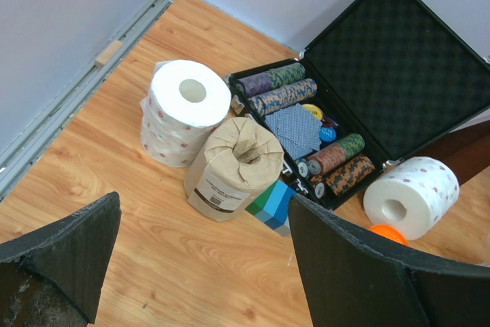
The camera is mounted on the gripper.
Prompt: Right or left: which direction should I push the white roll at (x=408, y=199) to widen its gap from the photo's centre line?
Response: right

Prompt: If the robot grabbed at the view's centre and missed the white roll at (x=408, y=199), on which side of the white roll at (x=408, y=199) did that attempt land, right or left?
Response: left

